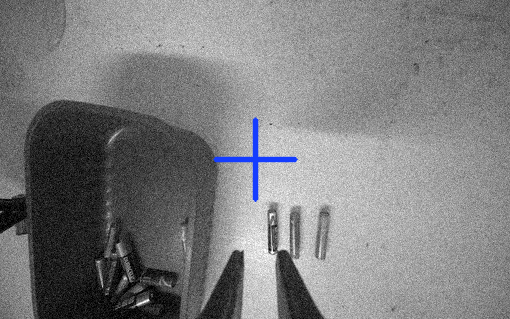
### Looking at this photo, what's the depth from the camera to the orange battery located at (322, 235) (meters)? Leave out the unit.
0.17

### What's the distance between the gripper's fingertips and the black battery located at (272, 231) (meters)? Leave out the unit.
0.09

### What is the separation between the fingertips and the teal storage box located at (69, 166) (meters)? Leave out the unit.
0.22

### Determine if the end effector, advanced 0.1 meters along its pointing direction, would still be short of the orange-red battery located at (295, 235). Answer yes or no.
no

